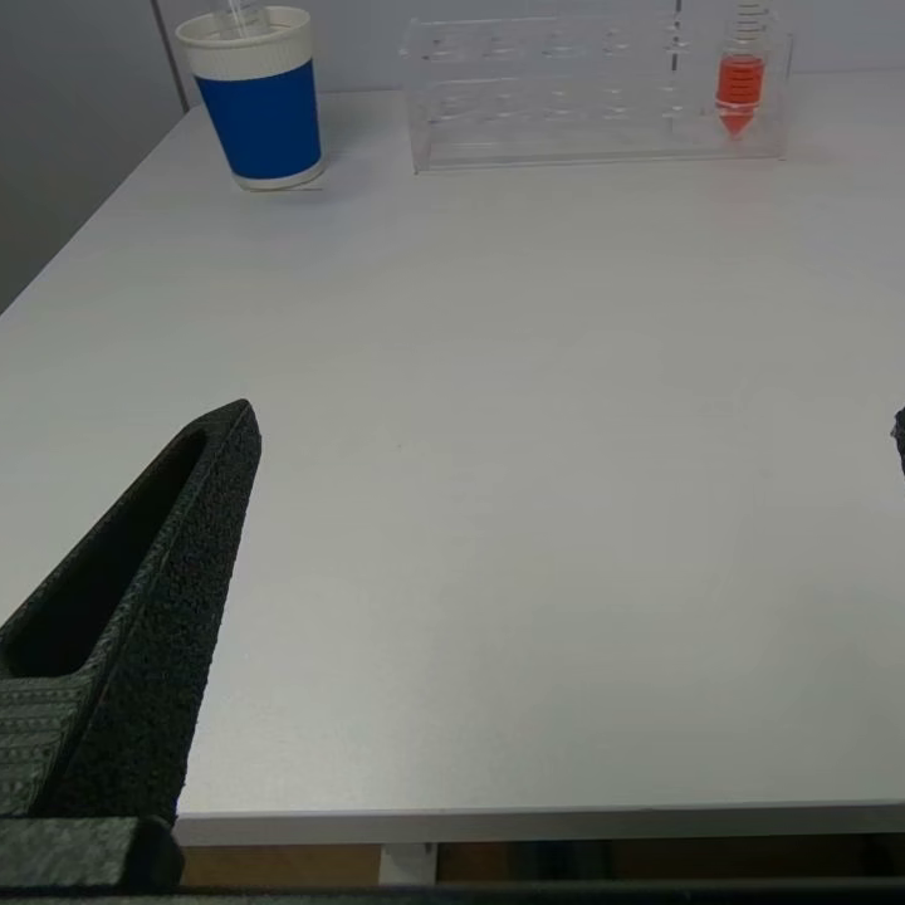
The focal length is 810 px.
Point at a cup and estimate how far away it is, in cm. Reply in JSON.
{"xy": [258, 93], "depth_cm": 47.8}
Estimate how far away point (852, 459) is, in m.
0.31
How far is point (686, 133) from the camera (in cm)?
53.3
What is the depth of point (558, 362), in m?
0.37
